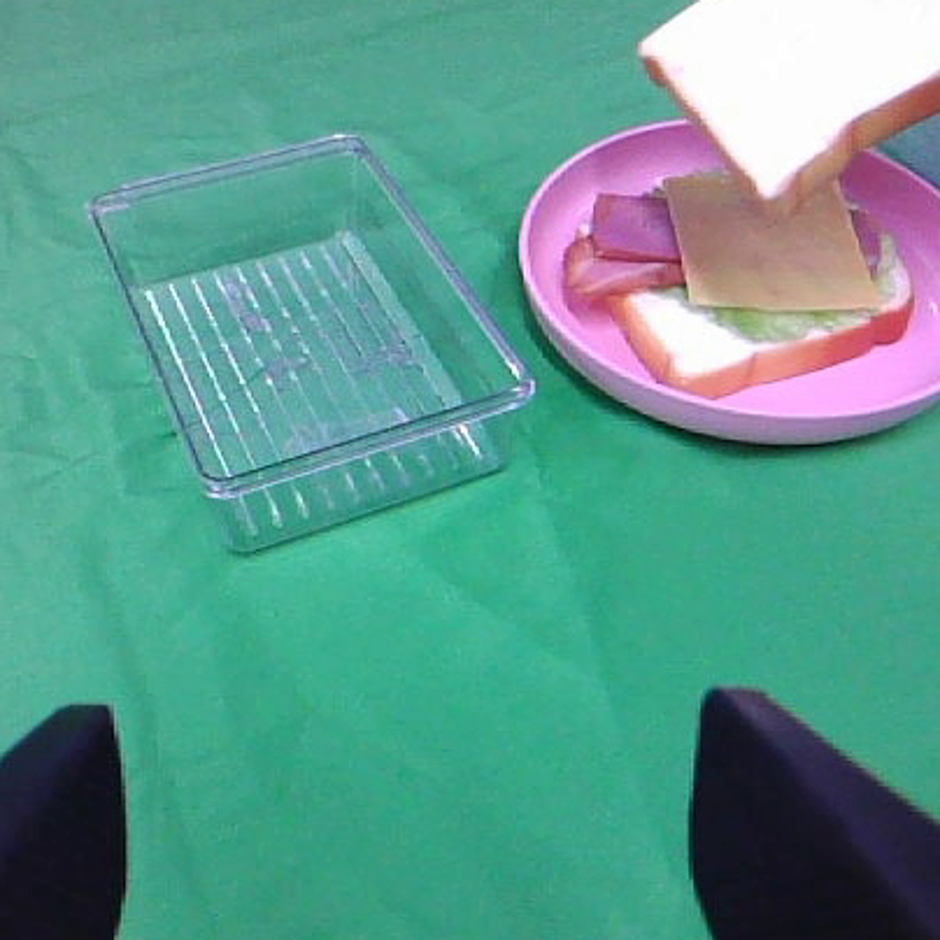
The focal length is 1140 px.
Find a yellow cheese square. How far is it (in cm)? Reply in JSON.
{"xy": [748, 257], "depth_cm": 51.4}
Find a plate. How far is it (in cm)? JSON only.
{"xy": [862, 396], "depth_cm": 49.5}
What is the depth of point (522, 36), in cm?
70.8
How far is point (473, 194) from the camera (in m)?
0.600
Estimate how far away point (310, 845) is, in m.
0.371
